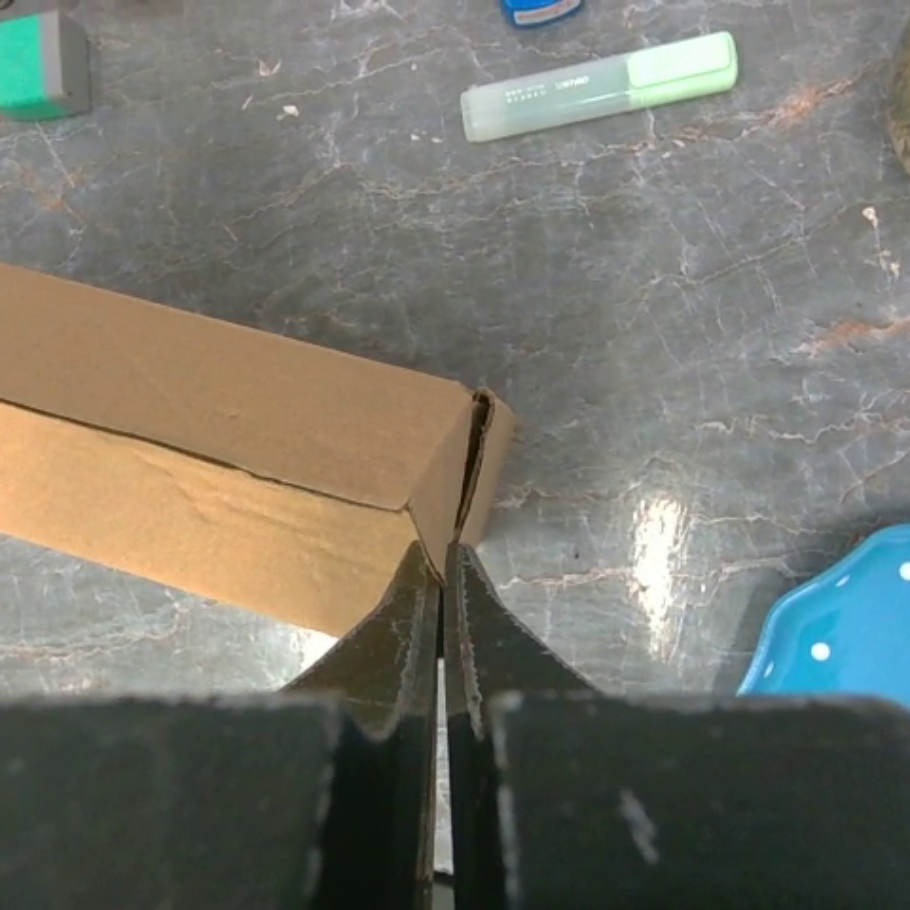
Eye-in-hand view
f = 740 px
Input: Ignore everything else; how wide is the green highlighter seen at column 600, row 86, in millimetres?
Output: 23 mm
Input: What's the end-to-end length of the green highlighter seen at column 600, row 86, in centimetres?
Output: 11.6 cm
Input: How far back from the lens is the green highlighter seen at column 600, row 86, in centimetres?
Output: 31.5 cm
